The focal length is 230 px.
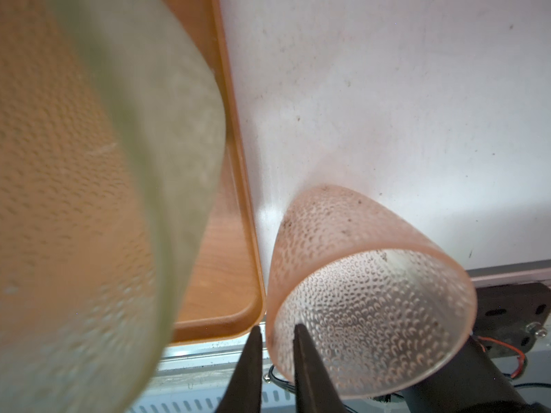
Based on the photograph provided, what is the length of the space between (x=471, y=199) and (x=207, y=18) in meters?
0.179

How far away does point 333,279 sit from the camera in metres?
0.131

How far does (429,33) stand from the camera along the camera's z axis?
0.112 m

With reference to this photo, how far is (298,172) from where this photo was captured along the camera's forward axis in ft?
0.453

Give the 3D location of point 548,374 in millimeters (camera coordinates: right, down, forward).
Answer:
(260, 149, 222)

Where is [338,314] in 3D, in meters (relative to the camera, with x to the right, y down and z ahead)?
(0.034, 0.054, 0.125)

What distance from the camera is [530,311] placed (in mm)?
180

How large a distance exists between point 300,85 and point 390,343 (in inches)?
5.15

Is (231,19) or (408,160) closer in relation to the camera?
(231,19)

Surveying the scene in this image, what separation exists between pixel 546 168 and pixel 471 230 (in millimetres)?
51

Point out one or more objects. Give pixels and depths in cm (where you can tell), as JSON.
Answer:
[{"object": "frosted glass", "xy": [64, 179]}, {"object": "tray", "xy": [222, 286], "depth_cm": 16.8}]

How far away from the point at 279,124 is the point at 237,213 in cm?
5.6

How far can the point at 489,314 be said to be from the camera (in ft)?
0.597

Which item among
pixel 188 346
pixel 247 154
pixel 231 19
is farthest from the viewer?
pixel 188 346

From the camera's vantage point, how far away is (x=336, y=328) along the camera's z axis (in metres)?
0.123

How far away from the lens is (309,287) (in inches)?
5.02

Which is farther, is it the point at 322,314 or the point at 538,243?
the point at 538,243

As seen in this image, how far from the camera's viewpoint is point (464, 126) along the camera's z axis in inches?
5.13
